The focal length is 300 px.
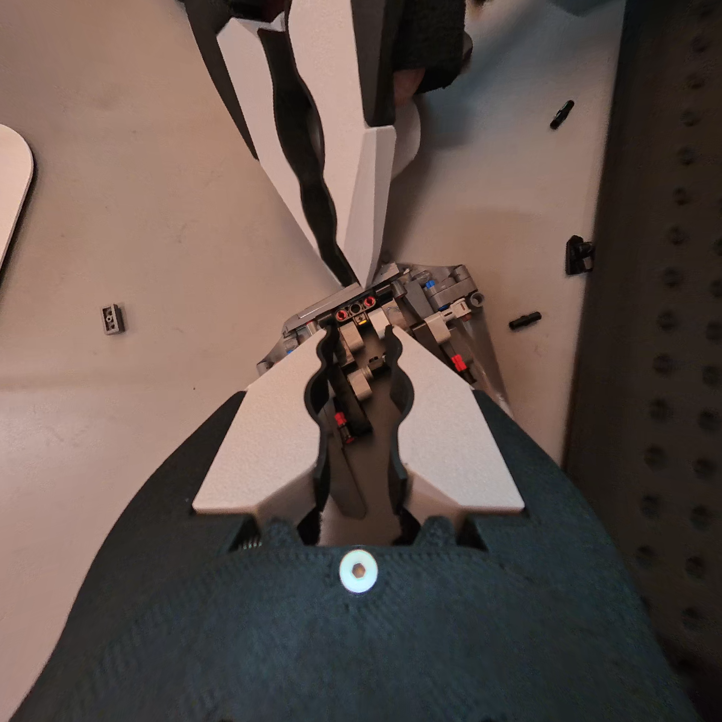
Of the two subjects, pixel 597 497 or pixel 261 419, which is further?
pixel 597 497

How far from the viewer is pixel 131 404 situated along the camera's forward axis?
167mm

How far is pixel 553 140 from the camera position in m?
0.18

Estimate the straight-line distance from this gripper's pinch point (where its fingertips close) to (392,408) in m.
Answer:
0.05

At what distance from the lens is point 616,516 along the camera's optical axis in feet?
0.45

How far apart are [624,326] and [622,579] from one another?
5.49 inches

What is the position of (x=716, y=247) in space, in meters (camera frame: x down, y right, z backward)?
(-0.056, 0.174, -0.149)

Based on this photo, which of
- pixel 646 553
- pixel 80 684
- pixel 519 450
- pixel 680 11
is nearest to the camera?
pixel 80 684

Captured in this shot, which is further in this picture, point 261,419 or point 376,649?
point 261,419

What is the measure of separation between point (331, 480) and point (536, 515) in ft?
0.38

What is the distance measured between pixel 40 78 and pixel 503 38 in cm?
28.4

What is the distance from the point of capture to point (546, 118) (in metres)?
0.18

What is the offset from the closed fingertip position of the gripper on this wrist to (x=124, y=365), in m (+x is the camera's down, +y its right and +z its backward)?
(0.018, -0.132, -0.017)

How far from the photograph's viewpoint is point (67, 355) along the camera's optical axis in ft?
0.56

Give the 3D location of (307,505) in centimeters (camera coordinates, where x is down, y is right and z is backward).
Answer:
(3.5, -1.3, -7.3)

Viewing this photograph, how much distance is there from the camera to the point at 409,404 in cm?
9.1

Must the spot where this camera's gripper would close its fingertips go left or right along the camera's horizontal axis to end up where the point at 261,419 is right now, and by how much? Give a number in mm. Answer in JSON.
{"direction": "left", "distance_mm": 28}

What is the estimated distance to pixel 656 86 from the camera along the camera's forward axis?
161 mm

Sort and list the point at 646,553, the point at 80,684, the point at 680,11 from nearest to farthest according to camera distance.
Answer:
the point at 80,684 → the point at 646,553 → the point at 680,11

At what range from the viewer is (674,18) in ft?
0.54

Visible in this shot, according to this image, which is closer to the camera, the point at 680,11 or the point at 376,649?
the point at 376,649

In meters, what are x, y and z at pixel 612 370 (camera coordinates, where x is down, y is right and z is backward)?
(0.005, 0.123, -0.148)

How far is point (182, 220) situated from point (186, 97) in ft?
0.26

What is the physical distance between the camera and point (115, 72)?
0.609 ft

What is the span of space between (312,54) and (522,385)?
0.17 metres

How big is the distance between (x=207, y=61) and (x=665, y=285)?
0.23m

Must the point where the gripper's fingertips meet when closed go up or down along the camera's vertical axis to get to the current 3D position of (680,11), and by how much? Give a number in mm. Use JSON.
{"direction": "up", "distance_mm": 173}
